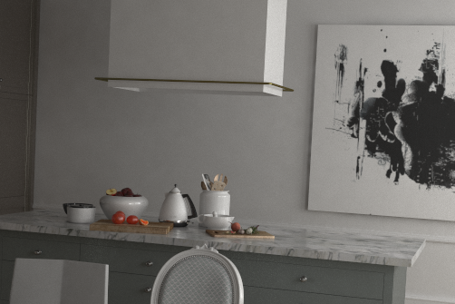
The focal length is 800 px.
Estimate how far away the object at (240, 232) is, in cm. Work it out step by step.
Opposite edges: (218, 232), (258, 228)
True size ≈ 20.8 cm
Size in the image = √((258 - 218)² + (232 - 228)²) = 40 px
Distance from the camera = focal length · true size / size in the image = 800 · 20.8 / 40 = 416.0 cm
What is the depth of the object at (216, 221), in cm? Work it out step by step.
Opposite edges: (198, 218), (232, 221)
True size ≈ 18.8 cm
Size in the image = √((232 - 198)² + (221 - 218)²) = 34 px
Distance from the camera = focal length · true size / size in the image = 800 · 18.8 / 34 = 442.4 cm
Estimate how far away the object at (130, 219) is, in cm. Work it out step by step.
Opposite edges: (111, 219), (148, 221)
True size ≈ 19.6 cm
Size in the image = √((148 - 111)² + (221 - 219)²) = 37 px
Distance from the camera = focal length · true size / size in the image = 800 · 19.6 / 37 = 423.8 cm
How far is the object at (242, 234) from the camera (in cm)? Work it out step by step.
Opposite edges: (206, 233), (273, 234)
True size ≈ 35.3 cm
Size in the image = √((273 - 206)² + (234 - 233)²) = 67 px
Distance from the camera = focal length · true size / size in the image = 800 · 35.3 / 67 = 421.5 cm
